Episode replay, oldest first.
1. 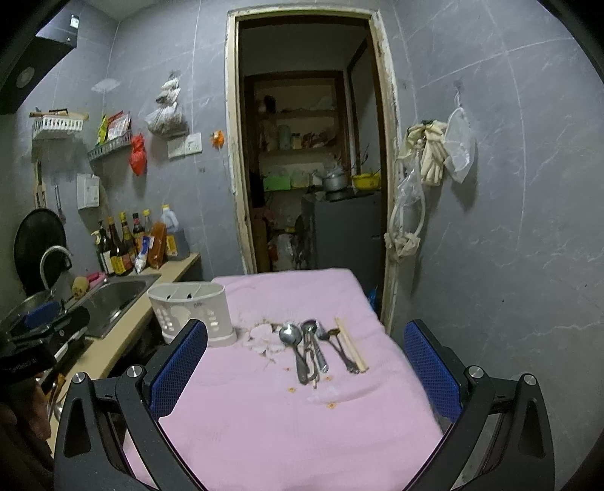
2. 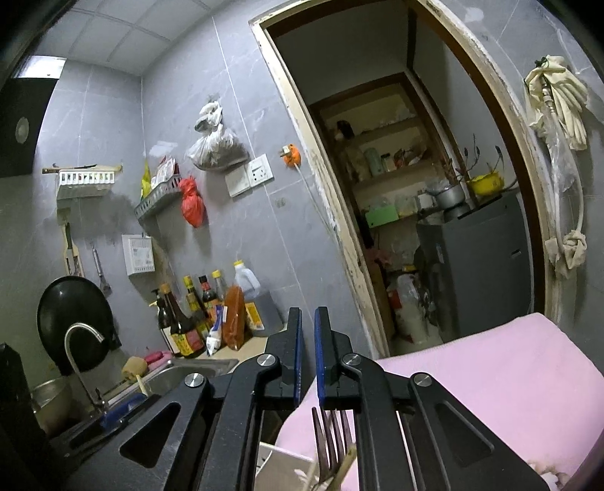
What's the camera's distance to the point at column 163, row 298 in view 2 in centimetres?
72.0 cm.
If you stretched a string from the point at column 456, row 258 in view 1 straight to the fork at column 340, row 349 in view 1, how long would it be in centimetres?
62.9 cm.
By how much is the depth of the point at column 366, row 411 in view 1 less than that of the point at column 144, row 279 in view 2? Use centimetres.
49.7 cm.
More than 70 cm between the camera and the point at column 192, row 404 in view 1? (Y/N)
N.
